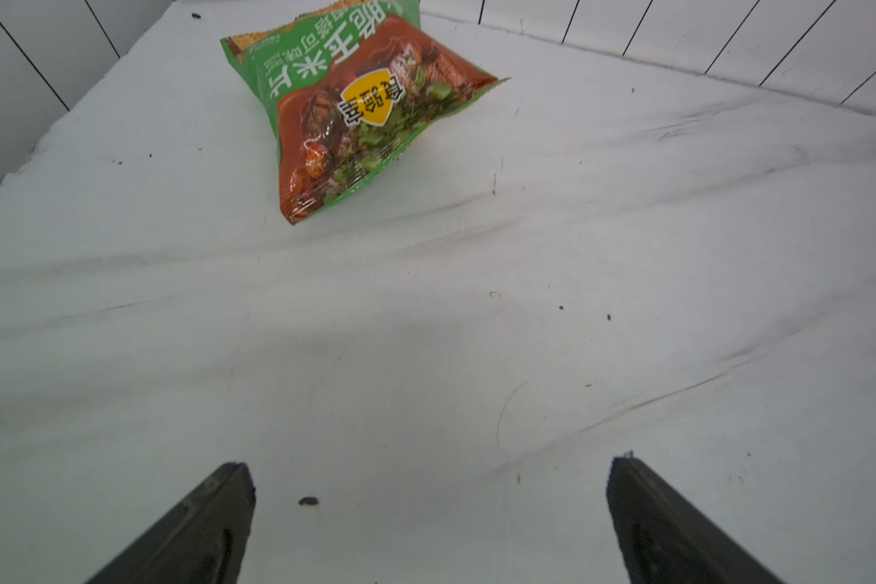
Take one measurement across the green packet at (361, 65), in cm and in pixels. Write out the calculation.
Physical size ≈ 8.7 cm
Endpoints: (339, 1), (395, 158)
Size in the image = √((395 - 339)² + (158 - 1)²) = 167 px
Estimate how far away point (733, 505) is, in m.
0.16
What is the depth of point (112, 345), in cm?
16.0
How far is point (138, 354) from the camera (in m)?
0.16
